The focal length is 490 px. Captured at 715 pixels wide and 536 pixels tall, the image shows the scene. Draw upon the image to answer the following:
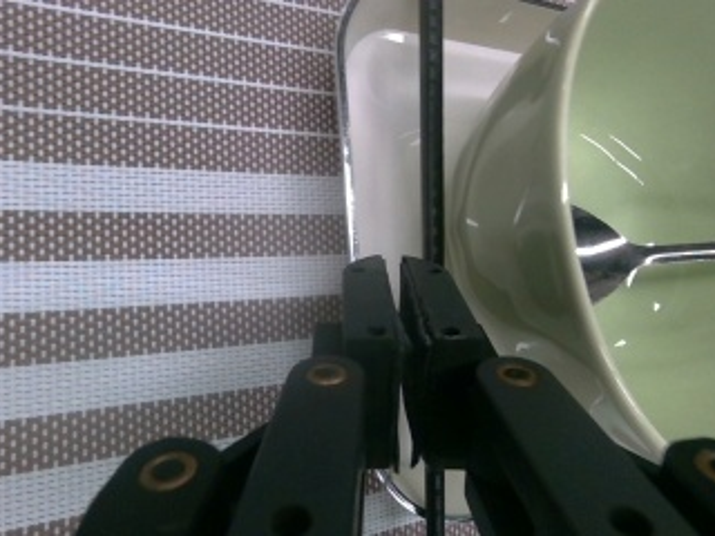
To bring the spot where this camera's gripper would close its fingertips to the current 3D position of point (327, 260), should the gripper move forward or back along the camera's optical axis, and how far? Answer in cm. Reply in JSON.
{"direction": "forward", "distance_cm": 2.2}

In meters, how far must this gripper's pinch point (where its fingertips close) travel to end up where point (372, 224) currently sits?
0.03

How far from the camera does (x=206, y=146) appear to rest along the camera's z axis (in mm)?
123

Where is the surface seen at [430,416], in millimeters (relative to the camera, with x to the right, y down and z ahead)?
(12, 25, 80)

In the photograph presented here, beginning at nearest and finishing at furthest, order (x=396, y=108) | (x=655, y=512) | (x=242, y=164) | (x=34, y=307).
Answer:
(x=655, y=512), (x=34, y=307), (x=242, y=164), (x=396, y=108)

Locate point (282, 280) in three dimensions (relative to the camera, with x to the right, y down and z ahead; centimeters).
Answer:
(-2.0, 0.3, 12.9)

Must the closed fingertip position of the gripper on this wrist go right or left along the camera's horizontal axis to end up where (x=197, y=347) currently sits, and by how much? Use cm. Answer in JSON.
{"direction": "left", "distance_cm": 4.6}

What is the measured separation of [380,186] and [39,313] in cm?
9.2

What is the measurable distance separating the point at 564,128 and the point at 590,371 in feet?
0.14

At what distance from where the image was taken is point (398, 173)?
5.74 inches

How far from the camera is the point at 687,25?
0.13m

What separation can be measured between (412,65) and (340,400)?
0.12m

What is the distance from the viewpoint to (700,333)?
0.15 meters

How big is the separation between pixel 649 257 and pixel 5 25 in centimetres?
17.5

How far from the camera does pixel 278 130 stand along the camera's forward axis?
0.13 meters

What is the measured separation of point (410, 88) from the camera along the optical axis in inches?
5.93

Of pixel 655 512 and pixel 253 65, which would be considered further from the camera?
pixel 253 65

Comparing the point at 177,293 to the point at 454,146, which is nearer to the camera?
the point at 177,293

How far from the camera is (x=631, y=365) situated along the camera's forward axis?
155mm

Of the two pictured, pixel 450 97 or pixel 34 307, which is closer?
pixel 34 307

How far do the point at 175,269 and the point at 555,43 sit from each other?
9.6cm

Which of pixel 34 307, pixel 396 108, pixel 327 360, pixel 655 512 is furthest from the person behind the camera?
pixel 396 108

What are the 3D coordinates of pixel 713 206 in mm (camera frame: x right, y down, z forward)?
(116, -20, 159)

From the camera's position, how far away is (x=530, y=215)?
9.1cm

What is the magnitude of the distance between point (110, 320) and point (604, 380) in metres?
0.10

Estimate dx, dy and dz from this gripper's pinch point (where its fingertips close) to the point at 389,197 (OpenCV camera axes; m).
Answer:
(0.003, -0.028, 0.030)

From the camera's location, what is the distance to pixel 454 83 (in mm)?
158
